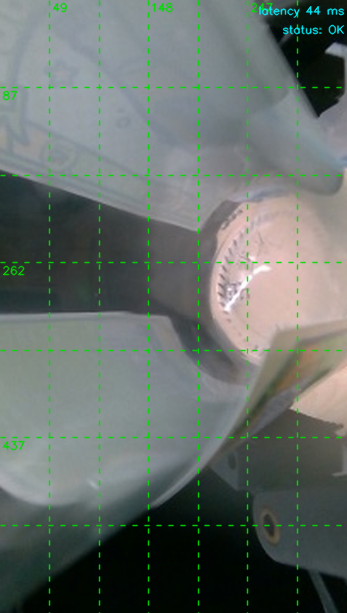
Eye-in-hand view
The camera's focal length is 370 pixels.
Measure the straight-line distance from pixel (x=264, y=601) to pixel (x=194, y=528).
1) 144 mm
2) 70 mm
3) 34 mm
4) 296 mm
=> 4)
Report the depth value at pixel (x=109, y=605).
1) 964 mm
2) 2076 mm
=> 1)
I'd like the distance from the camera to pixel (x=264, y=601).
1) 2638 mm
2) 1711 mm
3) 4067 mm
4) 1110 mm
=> 4)
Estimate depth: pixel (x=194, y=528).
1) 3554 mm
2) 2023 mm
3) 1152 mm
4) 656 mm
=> 3)
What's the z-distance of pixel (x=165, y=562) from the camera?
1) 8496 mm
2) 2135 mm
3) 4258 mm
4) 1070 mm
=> 4)
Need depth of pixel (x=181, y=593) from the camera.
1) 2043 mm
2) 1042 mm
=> 2)
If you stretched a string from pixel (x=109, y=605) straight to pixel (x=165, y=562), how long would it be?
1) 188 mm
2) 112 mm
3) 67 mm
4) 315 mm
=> 1)
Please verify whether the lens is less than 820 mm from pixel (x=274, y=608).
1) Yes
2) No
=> 2)
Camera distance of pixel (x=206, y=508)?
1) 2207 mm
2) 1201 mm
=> 2)
